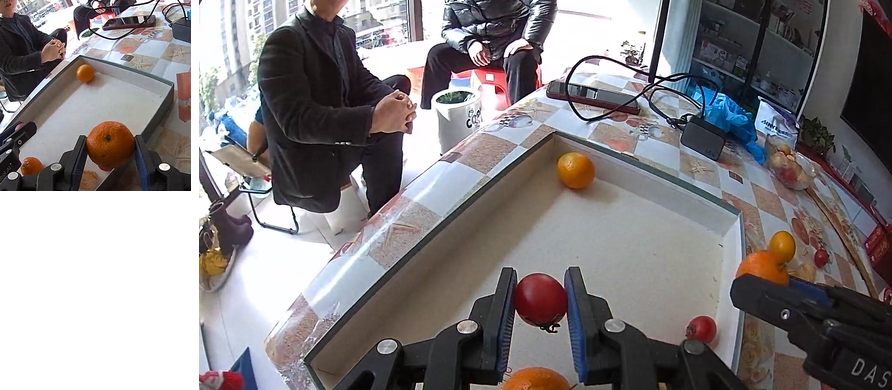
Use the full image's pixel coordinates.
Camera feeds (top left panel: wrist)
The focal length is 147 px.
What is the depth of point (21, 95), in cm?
89.6
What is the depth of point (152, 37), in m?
0.32
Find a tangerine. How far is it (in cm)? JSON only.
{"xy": [110, 143], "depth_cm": 9.9}
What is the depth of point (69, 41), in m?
1.78
